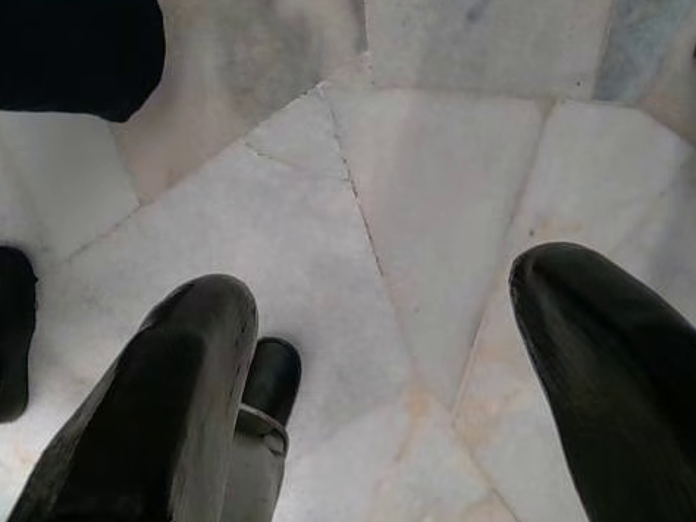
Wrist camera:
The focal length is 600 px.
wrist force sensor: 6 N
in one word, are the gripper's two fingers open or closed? open
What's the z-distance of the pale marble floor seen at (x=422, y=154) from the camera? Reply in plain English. Depth: 64.0 cm.
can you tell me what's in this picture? two dark gripper fingers reach over a pale, polished stone floor, with some black shapes at the left edge.
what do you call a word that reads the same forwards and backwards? a palindrome
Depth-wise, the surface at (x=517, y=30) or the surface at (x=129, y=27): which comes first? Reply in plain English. I'd say the surface at (x=129, y=27).
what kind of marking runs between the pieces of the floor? thin dark seam lines
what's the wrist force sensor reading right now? the wrist force sensor reads 6 N.
